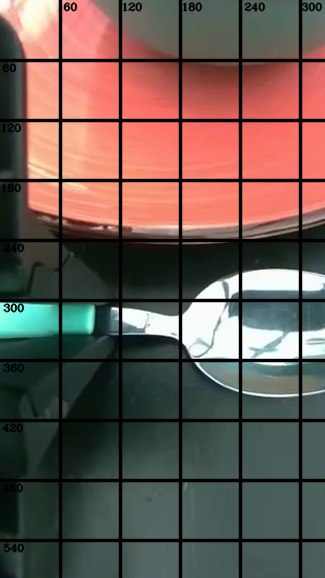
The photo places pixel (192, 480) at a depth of 3.5 inches.
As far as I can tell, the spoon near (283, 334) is 3.9 inches from the camera.
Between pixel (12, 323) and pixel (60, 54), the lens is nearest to pixel (12, 323).
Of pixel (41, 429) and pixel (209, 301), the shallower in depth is pixel (41, 429).
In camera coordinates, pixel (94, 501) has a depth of 3.5 inches.
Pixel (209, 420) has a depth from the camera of 3.7 inches.
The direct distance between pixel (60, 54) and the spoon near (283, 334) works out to 5.1 inches.
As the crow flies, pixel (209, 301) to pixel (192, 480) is 1.9 inches.
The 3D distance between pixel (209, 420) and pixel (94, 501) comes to 1.4 inches.
